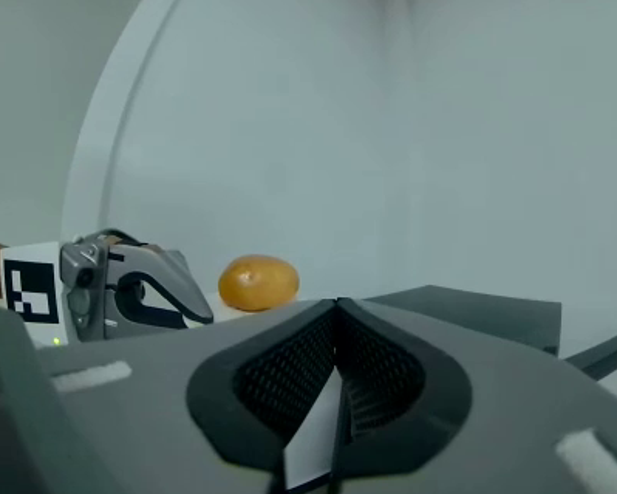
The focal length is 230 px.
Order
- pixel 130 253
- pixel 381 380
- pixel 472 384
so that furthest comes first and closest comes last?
pixel 130 253, pixel 381 380, pixel 472 384

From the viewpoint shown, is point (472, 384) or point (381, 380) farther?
point (381, 380)

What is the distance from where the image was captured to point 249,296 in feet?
0.87

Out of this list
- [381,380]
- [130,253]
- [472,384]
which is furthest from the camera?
[130,253]

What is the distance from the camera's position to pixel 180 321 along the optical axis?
0.22m

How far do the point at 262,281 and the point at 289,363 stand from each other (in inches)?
7.62

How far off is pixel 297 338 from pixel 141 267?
0.614 feet

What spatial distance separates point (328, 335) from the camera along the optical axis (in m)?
0.11

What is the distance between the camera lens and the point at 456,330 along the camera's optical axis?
0.251ft

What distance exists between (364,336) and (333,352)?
2.9 centimetres

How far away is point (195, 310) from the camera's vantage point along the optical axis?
21.1 cm

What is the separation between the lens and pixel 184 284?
210mm

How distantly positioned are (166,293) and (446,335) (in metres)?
0.22

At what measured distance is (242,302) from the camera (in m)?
0.27

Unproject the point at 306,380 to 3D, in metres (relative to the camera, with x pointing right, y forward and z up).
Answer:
(-0.002, 0.092, -0.053)

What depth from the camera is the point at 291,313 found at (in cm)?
10.1

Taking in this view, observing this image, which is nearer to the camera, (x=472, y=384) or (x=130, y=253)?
(x=472, y=384)

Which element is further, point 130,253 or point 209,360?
point 130,253

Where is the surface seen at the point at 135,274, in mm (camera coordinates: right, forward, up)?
(-157, 197, -31)

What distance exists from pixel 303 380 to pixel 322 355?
0.61 inches

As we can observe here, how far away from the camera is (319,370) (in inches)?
3.95

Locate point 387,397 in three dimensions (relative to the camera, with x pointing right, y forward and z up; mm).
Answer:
(26, 77, -54)

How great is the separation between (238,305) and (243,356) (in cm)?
21.5
